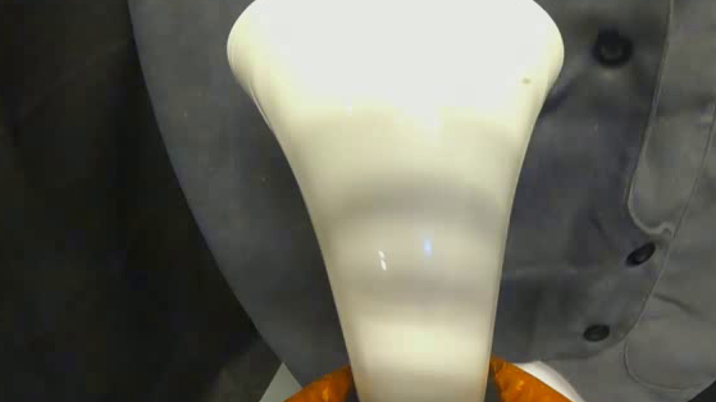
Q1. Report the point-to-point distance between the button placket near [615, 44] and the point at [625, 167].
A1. Approximately 6 centimetres

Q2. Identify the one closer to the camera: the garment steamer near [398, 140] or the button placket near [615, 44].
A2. The garment steamer

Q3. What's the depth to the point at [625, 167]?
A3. Approximately 15 centimetres

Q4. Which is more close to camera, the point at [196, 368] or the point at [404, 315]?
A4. The point at [404, 315]

